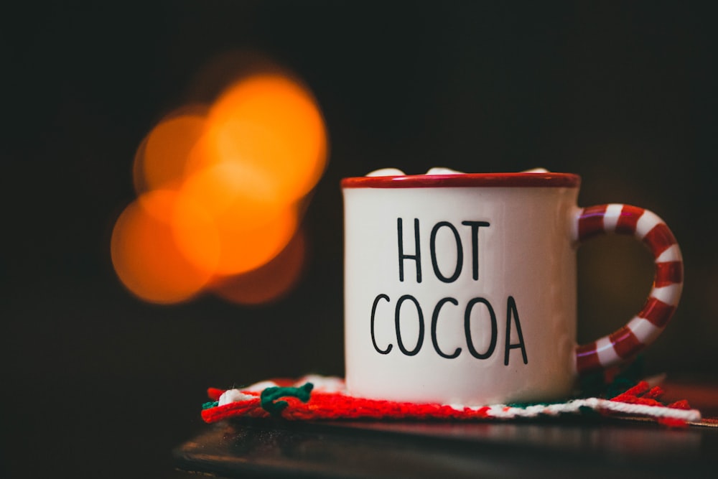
(1) Determine whether the red mug rim is located at a distance greater than 40 in from the camera. Reply YES or NO.
Solution: NO
(2) The mug at (482, 287): more than 40 in from the lens or not? Reply YES or NO.
Solution: NO
(3) Work out how far the knitted coaster at (352, 407) is from the camera's viewpoint.
Solution: 15.1 in or so.
(4) Quick one: depth of point (420, 338)?
Solution: Roughly 15.5 in.
(5) How far does the knitted coaster at (352, 407) sit from the mug at (482, 287)?
Solution: Close to 2.5 in.
(6) For this image, determine the depth of point (406, 250).
Solution: Approximately 15.6 in.
(7) Can you tell how far point (563, 194) is from the camera?
Solution: The camera is 15.8 in from point (563, 194).
(8) How far away does point (410, 309) sit from the point where this was shot?
Solution: About 15.5 in from the camera.
